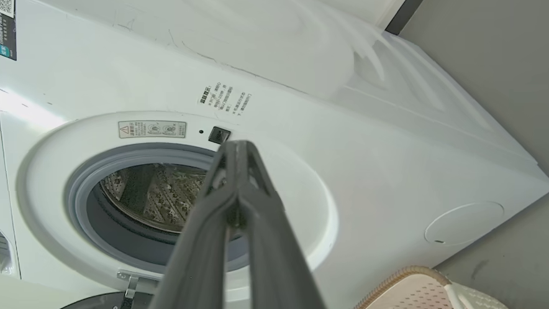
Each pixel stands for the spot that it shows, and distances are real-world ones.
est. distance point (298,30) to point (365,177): 250mm
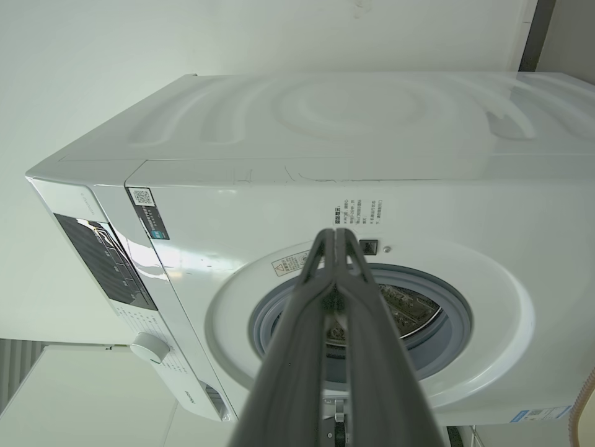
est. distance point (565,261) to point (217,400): 642mm
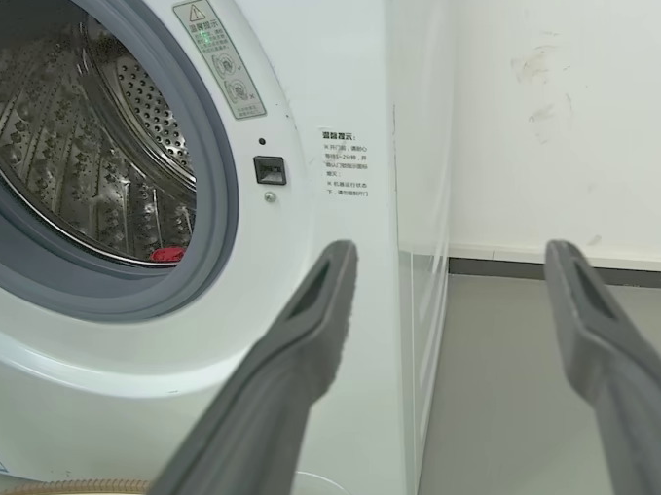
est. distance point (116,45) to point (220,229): 557mm
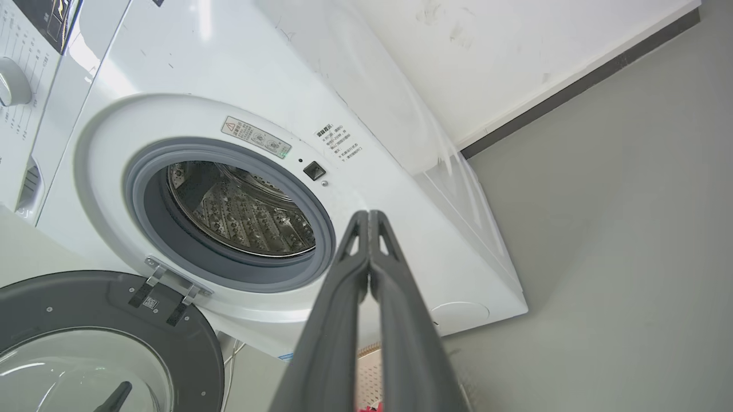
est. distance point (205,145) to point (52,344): 411mm
